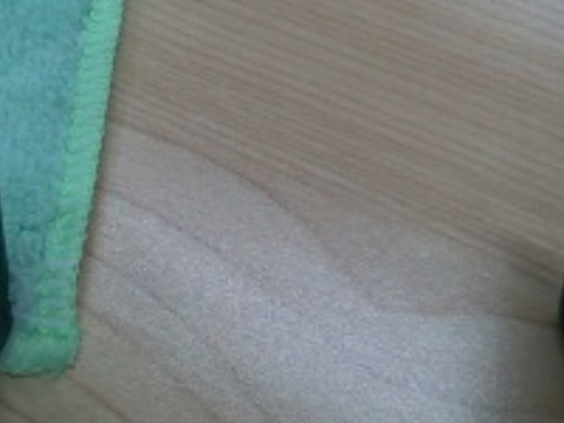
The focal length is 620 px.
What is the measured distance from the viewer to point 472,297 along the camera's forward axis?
104 mm

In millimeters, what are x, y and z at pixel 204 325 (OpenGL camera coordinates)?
(-13, -18, -98)

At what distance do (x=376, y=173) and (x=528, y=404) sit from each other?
0.04 meters

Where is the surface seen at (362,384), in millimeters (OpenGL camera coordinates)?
(12, -26, -97)

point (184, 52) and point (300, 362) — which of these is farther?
point (184, 52)

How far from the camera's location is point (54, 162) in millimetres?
107

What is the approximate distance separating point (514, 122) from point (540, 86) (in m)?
0.01

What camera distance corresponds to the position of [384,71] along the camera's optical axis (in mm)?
120

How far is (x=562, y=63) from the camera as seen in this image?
0.12 m

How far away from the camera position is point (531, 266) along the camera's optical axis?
0.11m

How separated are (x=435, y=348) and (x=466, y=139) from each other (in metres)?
0.04

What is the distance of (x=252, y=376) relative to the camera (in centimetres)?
9.6

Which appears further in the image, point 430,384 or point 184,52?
point 184,52

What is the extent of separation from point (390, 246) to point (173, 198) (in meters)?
0.04

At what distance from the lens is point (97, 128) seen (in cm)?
11.1

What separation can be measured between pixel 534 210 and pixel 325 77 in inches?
1.75

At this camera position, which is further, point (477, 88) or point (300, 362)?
point (477, 88)

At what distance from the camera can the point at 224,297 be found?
0.10 m

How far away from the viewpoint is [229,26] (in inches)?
4.83

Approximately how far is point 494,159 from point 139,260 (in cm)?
6.6

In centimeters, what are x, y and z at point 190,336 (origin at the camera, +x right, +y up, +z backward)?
(-1.5, -2.0, -9.8)
